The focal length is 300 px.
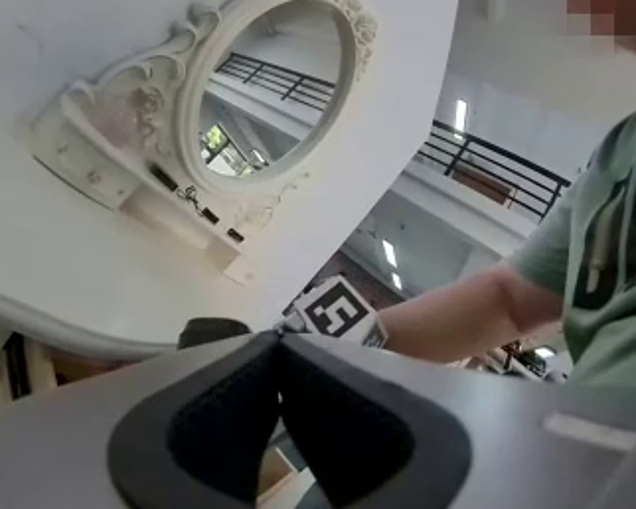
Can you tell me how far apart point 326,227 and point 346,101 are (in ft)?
2.092

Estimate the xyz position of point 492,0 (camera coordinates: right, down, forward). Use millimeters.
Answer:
(3064, -3889, 3504)

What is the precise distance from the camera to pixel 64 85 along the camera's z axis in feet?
1.099

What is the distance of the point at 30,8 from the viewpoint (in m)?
0.217

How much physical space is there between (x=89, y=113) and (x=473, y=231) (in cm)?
359.3

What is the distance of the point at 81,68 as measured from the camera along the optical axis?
33.8 cm

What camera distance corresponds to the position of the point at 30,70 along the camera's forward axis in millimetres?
278

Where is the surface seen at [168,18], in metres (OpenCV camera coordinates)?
(-0.260, -0.417, 0.383)

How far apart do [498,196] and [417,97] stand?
9.306 ft

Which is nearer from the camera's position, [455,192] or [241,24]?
[241,24]

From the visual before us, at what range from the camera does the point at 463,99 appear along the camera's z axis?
568.2 centimetres

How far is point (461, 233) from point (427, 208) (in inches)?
19.24

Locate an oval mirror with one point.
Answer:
(275, 89)

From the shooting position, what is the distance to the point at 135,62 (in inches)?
15.69

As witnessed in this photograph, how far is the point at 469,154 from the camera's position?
4019 millimetres

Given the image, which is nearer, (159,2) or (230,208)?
(159,2)

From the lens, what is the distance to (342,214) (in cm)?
147.2

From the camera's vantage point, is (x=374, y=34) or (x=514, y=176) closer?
(x=374, y=34)
